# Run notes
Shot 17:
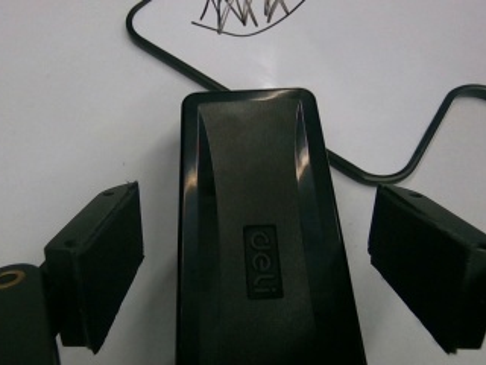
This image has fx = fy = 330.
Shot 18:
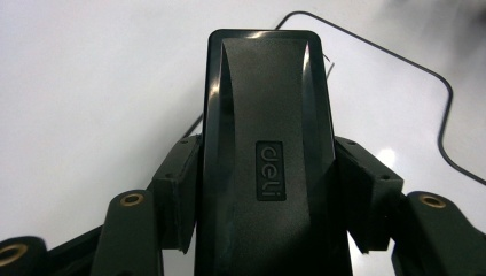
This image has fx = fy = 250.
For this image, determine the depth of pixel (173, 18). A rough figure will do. ~9in.
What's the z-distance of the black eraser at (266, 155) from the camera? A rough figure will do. ~3in.
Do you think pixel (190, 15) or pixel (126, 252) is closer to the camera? Pixel (126, 252).
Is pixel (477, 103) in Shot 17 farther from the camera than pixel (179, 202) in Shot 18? Yes.
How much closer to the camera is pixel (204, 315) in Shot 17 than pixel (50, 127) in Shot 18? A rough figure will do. 3in.
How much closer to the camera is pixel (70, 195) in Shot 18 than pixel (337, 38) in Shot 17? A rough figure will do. 1in.
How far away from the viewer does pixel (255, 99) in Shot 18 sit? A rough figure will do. ~3in.
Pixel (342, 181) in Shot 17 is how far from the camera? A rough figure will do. ~6in.
